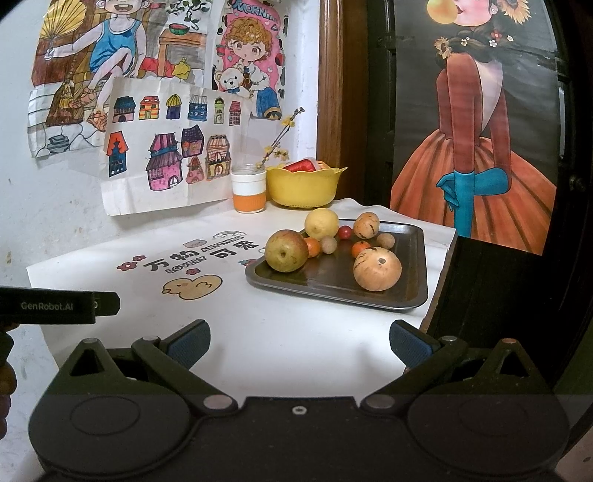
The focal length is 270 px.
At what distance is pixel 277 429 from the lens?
0.154ft

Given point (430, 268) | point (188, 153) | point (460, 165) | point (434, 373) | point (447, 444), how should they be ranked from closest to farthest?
1. point (447, 444)
2. point (434, 373)
3. point (430, 268)
4. point (188, 153)
5. point (460, 165)

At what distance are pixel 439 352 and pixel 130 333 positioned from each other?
9.45 inches

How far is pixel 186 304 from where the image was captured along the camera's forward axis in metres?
0.263

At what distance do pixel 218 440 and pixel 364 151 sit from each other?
3.201 ft

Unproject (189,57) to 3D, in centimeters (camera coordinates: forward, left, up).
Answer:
(43.4, 22.8, 41.3)

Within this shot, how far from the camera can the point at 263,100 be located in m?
0.647

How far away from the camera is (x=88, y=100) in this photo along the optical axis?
1.012 feet

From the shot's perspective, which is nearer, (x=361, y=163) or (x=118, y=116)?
(x=118, y=116)

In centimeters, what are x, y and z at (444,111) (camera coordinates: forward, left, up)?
(72.4, -47.2, 46.9)

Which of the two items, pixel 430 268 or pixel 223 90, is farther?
pixel 223 90

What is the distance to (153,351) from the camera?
0.076m

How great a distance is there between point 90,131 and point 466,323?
4.051 ft

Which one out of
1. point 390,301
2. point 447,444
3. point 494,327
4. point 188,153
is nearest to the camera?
point 447,444

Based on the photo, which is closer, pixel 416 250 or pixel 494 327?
pixel 416 250

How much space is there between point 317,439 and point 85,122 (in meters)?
0.524

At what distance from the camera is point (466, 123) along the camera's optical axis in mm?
698

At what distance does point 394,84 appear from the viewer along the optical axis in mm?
777

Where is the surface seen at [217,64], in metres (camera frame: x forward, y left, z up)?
(0.498, 0.185, 0.432)

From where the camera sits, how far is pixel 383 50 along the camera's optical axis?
745 mm

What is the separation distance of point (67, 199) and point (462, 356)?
20.71 inches

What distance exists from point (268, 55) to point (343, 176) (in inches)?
16.76

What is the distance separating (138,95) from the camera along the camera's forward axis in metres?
0.380
